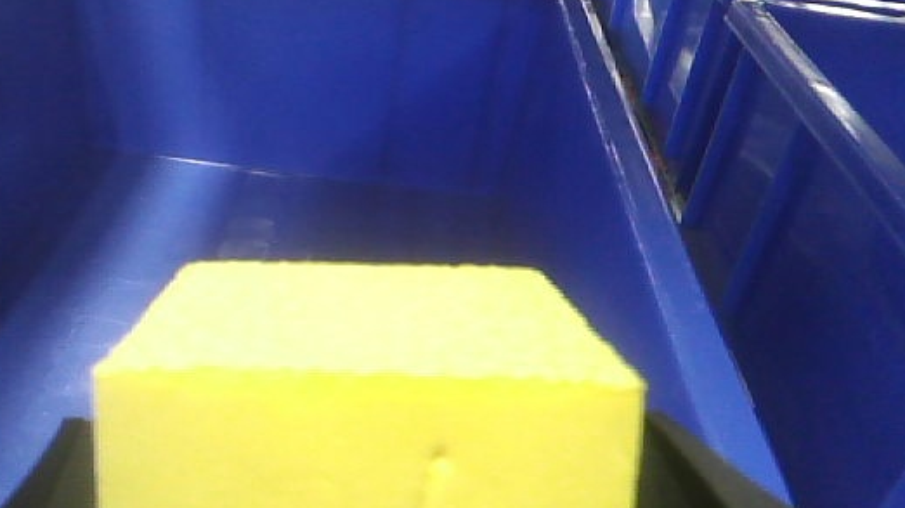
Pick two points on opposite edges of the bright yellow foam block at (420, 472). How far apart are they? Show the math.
Real size ≈ 5.0 cm
Opposite edges: (96, 472), (638, 472)
Size in pixels = 638 - 96 = 542 px
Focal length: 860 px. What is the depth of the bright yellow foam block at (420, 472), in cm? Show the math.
Distance = focal length · real size / size in pixels = 860 · 5.0 / 542 = 7.9 cm
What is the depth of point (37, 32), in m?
0.550
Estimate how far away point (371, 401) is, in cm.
7.5
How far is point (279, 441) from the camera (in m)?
0.075
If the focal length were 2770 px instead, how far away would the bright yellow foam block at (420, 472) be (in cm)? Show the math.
Distance = focal length · real size / size in pixels = 2770 · 5.0 / 542 = 25.6 cm
